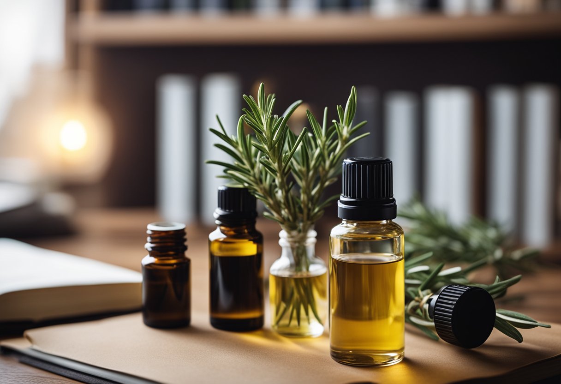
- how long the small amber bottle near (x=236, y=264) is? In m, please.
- 0.071 meters
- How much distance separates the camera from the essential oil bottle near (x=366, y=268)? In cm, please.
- 43.7 centimeters
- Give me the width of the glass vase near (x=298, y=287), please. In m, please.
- 0.027 meters
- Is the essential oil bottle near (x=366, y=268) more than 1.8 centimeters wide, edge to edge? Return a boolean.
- true
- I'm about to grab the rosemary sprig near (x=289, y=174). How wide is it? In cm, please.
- 5.6 centimeters
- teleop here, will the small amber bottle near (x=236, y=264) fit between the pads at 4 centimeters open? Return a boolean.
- true
